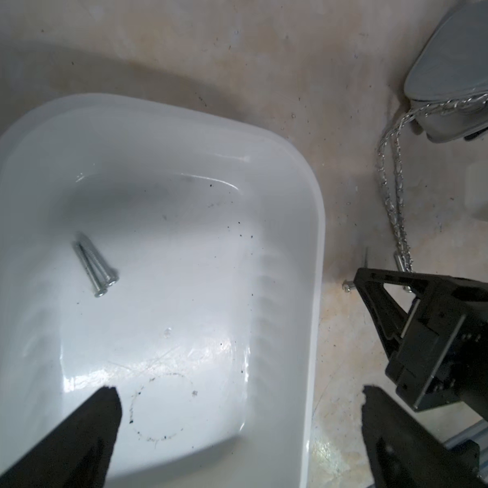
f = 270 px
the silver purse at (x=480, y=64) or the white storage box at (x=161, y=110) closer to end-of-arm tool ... The white storage box.
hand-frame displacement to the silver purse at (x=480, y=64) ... 19.1 cm to the right, 11.1 cm up, 19.8 cm forward.
